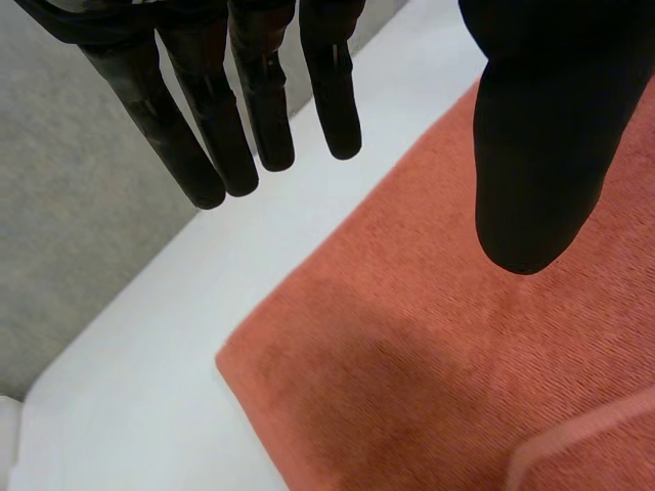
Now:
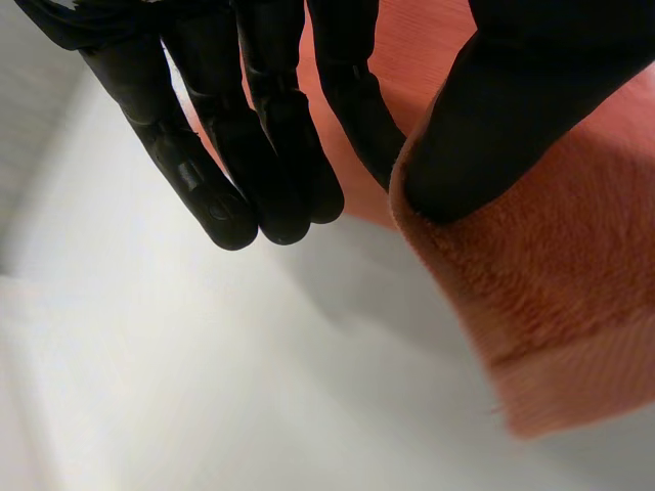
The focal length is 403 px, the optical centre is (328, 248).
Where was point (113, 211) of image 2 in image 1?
[155, 386]
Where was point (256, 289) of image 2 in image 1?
out of view
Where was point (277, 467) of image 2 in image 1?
out of view
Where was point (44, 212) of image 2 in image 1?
[87, 357]
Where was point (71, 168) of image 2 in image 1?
[126, 325]
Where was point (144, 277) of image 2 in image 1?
[169, 470]
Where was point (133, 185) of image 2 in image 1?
[181, 369]
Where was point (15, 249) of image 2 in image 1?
[46, 384]
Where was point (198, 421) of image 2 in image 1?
out of view
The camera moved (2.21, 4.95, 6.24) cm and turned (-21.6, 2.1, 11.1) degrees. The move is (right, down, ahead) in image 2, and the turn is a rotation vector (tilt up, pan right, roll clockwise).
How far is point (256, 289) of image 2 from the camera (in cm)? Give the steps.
Same point in image 1: out of view, so can't triangulate
Depth ≈ 21.9 cm
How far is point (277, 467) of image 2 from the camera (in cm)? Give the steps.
Same point in image 1: out of view, so can't triangulate
Depth ≈ 17.9 cm
